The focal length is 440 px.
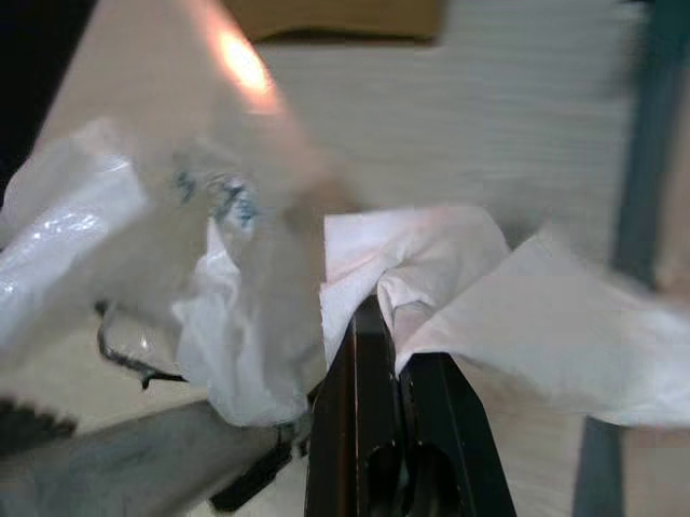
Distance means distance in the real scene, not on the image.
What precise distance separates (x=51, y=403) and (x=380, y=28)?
101.8cm

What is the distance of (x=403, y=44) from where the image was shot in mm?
919

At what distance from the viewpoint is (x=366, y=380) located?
0.238 ft

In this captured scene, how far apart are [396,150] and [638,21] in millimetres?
516

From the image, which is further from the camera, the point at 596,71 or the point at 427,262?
the point at 596,71

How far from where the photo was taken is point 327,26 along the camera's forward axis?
95.2 centimetres

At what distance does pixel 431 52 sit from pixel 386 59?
0.093 metres

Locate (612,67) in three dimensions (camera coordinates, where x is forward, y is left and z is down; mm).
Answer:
(832, -514, -354)

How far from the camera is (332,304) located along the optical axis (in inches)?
3.84

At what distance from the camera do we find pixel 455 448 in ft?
0.213

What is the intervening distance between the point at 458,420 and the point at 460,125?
2.851ft

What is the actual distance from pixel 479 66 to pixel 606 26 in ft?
0.813

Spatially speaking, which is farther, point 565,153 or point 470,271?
point 565,153

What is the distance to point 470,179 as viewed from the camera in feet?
2.763

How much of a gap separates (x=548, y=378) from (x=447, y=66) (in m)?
0.905

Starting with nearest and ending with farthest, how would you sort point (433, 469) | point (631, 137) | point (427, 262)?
point (433, 469)
point (427, 262)
point (631, 137)

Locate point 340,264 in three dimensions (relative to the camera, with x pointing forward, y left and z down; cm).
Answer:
(12.0, 0.1, 0.3)

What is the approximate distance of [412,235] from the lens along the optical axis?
116mm

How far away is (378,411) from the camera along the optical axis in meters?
0.068

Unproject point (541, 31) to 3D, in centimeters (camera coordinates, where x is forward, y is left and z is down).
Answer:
(86.6, -39.4, -43.9)

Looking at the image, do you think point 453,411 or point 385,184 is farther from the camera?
point 385,184

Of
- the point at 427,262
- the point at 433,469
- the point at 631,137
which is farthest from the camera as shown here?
the point at 631,137

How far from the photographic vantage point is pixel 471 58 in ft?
2.875
